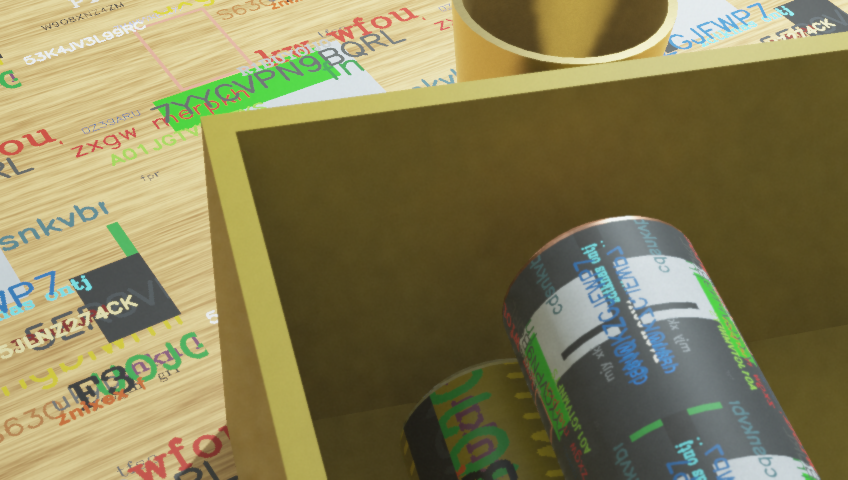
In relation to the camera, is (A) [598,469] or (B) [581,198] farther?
(B) [581,198]

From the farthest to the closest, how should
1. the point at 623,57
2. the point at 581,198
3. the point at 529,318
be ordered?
the point at 623,57, the point at 581,198, the point at 529,318

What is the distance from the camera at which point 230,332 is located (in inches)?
14.26

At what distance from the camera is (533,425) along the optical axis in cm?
36.8

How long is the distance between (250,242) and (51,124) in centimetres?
23.7

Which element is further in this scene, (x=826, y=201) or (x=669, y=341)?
(x=826, y=201)

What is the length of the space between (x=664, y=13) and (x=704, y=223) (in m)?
0.073

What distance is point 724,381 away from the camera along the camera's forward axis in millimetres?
320

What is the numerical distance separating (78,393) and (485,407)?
14.0 centimetres

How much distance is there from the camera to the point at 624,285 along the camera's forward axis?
1.110ft

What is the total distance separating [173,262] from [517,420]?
162 mm

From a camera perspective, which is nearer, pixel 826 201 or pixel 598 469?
pixel 598 469

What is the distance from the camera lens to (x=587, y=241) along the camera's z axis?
350 mm

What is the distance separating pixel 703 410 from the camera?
31.3 cm

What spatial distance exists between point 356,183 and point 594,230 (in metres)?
0.064

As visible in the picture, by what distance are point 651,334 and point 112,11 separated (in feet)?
1.094

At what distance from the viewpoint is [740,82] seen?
1.251 feet

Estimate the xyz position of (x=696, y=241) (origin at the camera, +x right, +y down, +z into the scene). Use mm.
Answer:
(80, 0, 422)

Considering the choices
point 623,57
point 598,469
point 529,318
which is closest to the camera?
point 598,469

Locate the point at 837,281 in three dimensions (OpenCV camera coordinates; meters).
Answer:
(0.131, 0.013, 0.454)

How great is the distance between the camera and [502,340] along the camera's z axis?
430 millimetres

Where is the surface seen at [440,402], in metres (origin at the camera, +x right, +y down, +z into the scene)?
(0.004, 0.043, 0.380)

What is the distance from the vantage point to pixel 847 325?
47.1 cm
